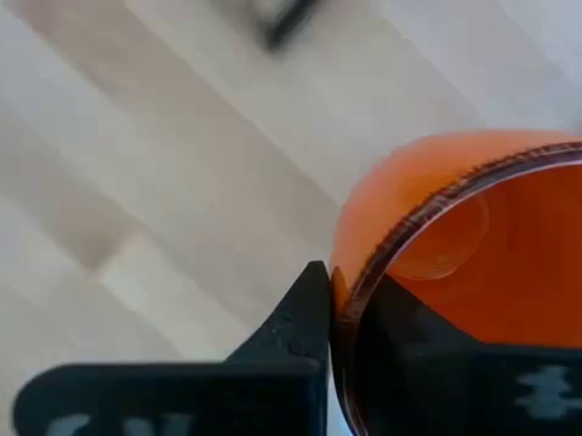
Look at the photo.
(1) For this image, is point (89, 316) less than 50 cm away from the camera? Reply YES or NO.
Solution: YES
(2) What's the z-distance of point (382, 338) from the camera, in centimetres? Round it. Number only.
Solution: 7
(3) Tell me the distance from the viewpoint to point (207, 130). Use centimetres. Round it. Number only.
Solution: 23
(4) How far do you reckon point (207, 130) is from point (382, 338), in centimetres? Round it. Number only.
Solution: 19
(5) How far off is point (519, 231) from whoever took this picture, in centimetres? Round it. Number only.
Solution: 14
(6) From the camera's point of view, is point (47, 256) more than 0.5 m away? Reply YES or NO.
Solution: NO
